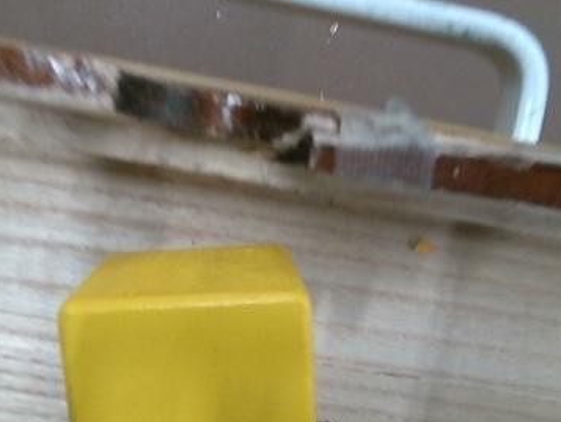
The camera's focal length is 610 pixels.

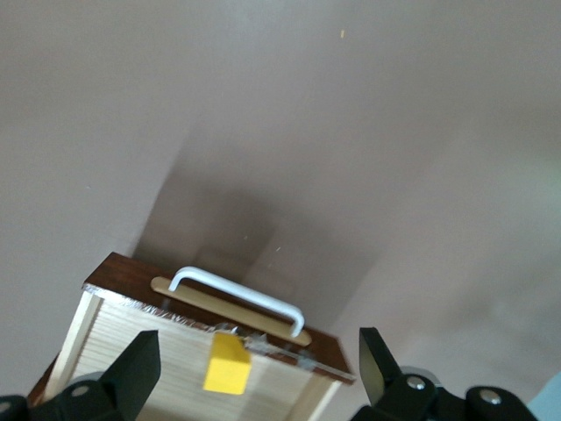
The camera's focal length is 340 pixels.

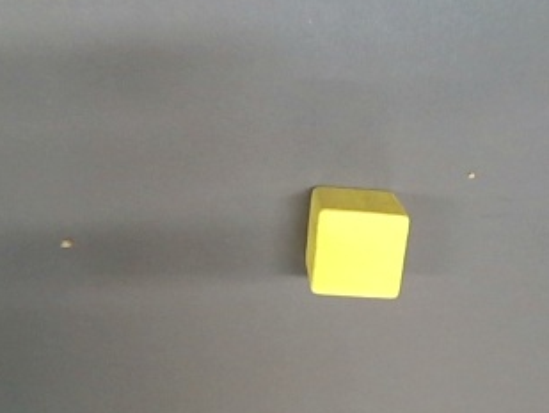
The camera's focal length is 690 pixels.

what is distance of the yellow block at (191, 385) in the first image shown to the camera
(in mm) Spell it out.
One hundred fourteen millimetres.

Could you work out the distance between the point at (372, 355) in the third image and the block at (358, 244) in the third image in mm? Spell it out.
One hundred seven millimetres.

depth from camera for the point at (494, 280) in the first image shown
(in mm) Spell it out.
Two hundred millimetres.

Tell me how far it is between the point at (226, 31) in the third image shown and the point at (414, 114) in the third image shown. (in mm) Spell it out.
One hundred eighteen millimetres.

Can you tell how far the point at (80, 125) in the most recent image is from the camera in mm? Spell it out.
Four hundred three millimetres.

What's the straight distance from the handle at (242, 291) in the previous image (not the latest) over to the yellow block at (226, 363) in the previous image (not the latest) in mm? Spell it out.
Eighty-seven millimetres.

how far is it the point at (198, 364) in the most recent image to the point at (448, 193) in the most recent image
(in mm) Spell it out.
One hundred ninety-five millimetres.

